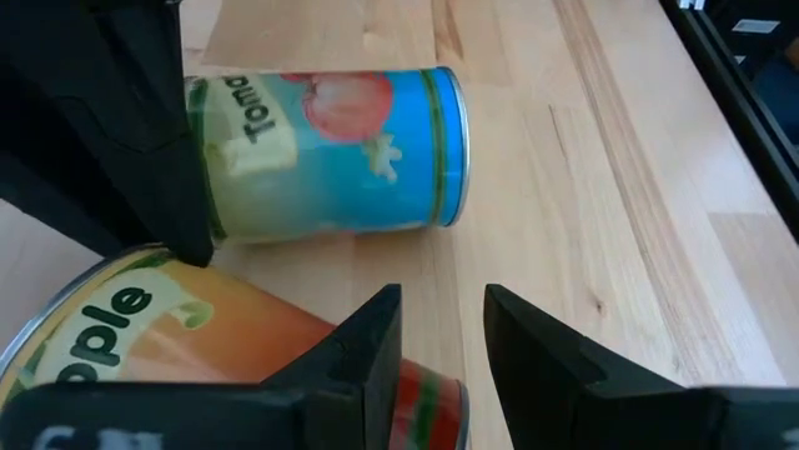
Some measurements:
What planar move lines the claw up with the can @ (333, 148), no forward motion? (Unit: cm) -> 3.0 cm to the left and 3.7 cm up
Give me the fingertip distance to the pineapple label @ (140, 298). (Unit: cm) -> about 7.1 cm
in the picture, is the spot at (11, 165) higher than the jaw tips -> yes
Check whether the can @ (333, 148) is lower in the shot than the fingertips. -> no
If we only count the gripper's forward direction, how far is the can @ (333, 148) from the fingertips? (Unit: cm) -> about 2.2 cm
